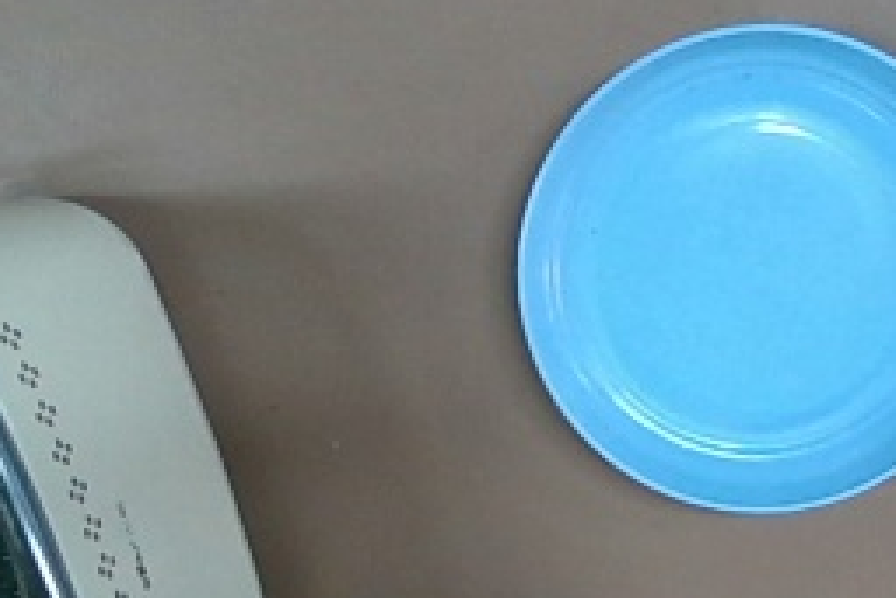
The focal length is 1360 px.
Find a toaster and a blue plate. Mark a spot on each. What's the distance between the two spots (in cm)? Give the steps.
Toaster: pixel (141, 522), depth ≈ 47.0 cm
Blue plate: pixel (764, 264), depth ≈ 56.1 cm
Offset in the image plane ≈ 24.4 cm
Depth offset = 56.1 - 47.0 = 9.1 cm
Straight-line distance = √(offset in the image plane² + depth offset²) = √(24.4² + 9.1²) = 26.0 cm
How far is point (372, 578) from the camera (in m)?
0.593
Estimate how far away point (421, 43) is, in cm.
54.9
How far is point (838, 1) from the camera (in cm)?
54.9
